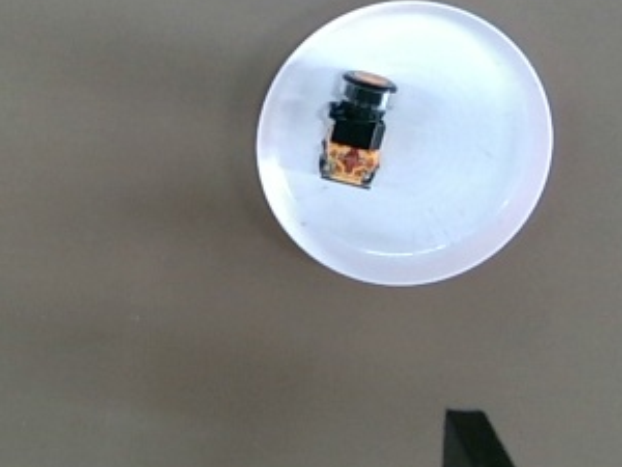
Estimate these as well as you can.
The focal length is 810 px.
breadth of the white plate:
184 millimeters
